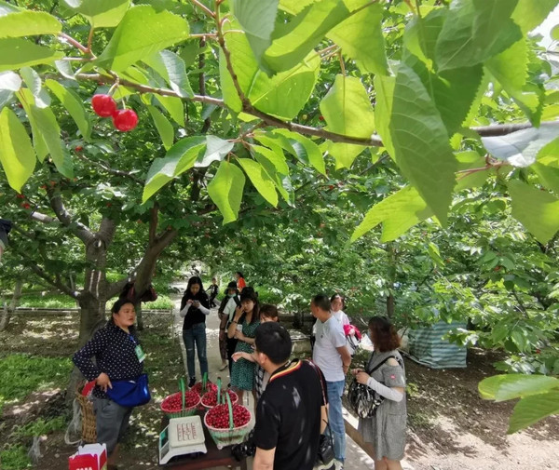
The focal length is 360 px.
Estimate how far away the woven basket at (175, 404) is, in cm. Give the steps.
Opposite edges: (160, 406), (200, 401)
Physical size ≈ 38.8 cm
Apparent size = √((200 − 160)² + (406 − 401)²) = 40 px
Distance from the camera = focal length × physical size / apparent size = 360 × 38.8 / 40 = 349.2 cm
